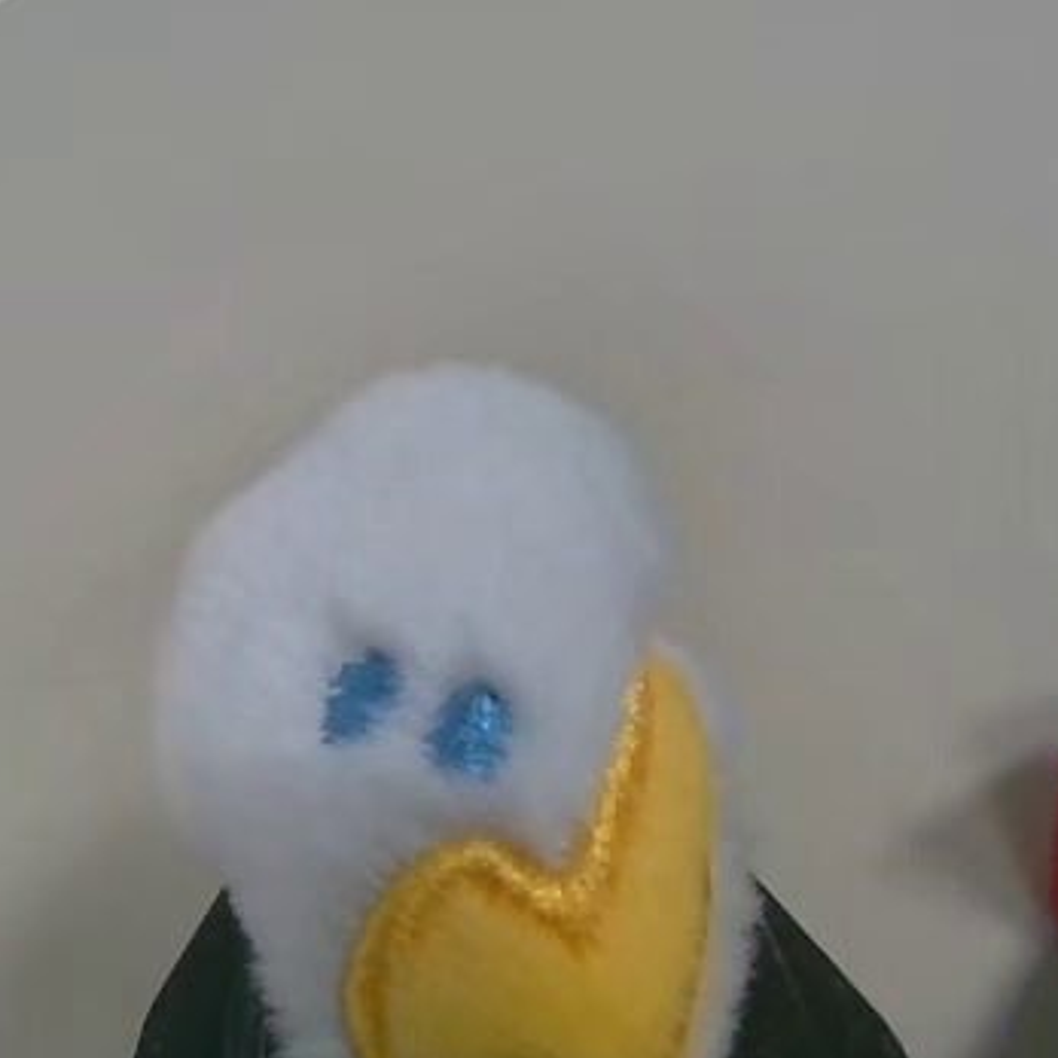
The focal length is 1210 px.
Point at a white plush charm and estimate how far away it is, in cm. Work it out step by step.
Pixel: (446, 788)
Edges: (252, 947), (723, 810)
Size in the image = sqrt((723 - 252)^2 + (947 - 810)^2) = 491 px
Physical size ≈ 2.8 cm
Distance = focal length * physical size / size in the image = 1210 * 2.8 / 491 = 6.9 cm
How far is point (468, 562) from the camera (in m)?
0.067
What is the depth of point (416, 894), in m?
0.062
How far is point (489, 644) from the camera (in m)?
0.065
